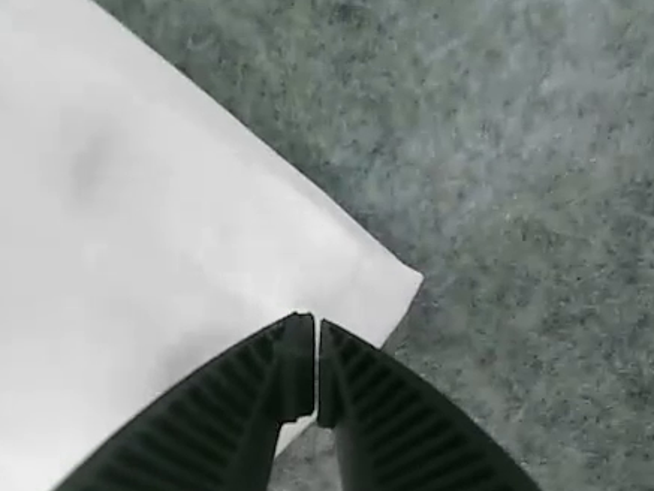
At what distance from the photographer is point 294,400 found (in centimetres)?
12.5

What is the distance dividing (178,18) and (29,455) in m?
0.099

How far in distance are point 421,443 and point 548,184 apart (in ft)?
0.238

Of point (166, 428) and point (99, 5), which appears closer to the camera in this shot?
point (166, 428)

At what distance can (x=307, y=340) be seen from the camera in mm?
129

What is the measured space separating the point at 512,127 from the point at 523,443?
0.075 meters

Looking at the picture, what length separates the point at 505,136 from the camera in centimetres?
14.2

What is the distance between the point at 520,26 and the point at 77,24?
0.089 meters

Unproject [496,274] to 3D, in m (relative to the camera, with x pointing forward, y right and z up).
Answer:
(0.149, 0.038, -0.007)

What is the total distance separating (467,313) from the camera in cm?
15.1

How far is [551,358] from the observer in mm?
155

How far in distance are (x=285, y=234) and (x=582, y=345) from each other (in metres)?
0.074

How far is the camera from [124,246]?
0.470ft

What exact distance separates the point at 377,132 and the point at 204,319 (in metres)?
0.055

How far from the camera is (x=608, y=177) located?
0.478ft

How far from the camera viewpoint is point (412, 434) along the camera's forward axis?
0.099 m

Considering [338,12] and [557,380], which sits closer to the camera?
[338,12]

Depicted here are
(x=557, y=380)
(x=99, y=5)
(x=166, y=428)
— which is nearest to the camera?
(x=166, y=428)

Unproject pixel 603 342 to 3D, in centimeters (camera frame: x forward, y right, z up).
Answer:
(15.5, 6.4, -2.2)

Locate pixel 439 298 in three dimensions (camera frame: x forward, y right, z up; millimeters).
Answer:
(150, 25, -12)

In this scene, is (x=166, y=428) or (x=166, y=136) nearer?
(x=166, y=428)

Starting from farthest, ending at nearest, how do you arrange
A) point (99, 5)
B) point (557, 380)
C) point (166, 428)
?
point (557, 380)
point (99, 5)
point (166, 428)

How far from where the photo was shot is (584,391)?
157mm
